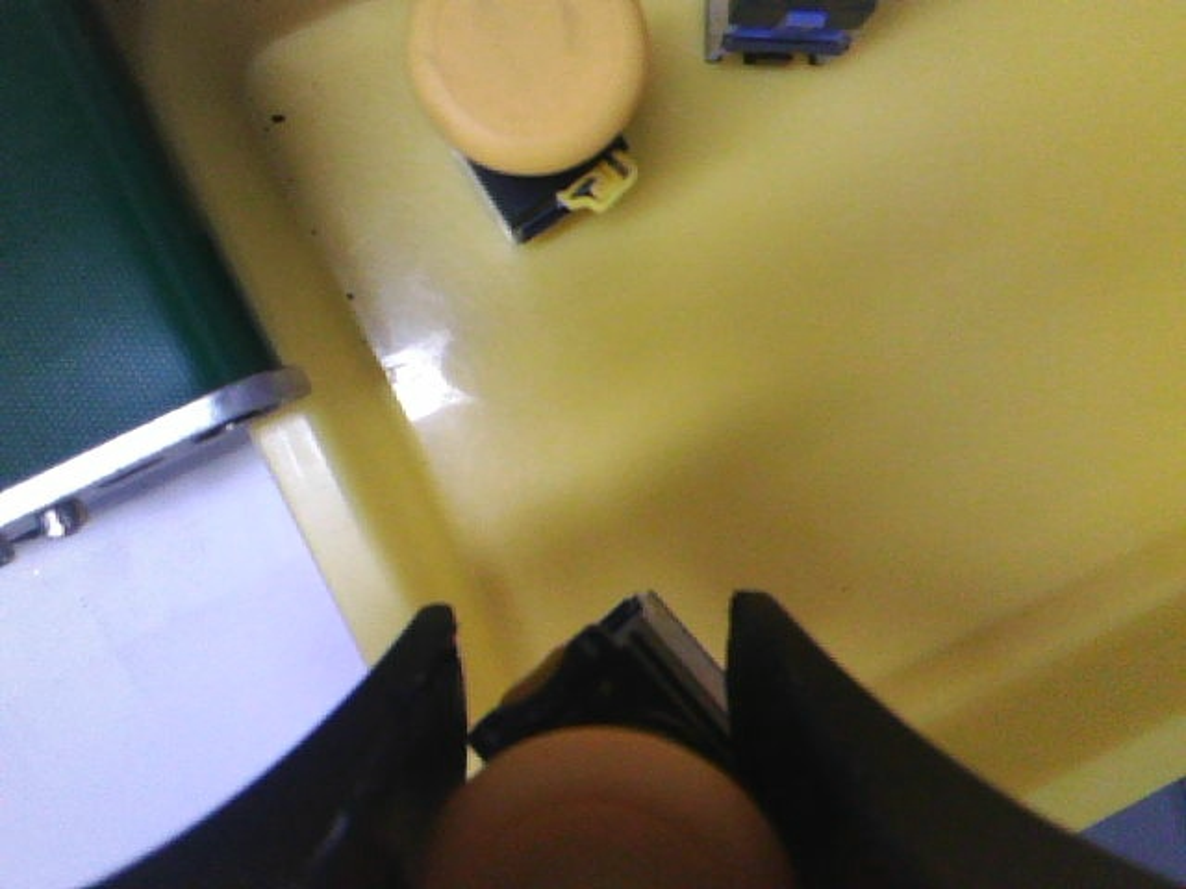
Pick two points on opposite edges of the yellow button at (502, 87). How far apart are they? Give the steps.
Real size ≈ 3.6 cm
Endpoints: (417, 87), (642, 87)
Apparent size = 642 - 417 = 225 px
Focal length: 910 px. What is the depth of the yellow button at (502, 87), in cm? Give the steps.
Distance from the camera = focal length × real size / apparent size = 910 × 3.6 / 225 = 14.6 cm
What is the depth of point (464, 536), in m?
0.221
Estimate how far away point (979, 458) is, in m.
0.230
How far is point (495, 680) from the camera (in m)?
0.213
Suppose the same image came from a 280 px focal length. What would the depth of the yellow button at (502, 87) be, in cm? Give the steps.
Distance from the camera = focal length × real size / apparent size = 280 × 3.6 / 225 = 4.5 cm
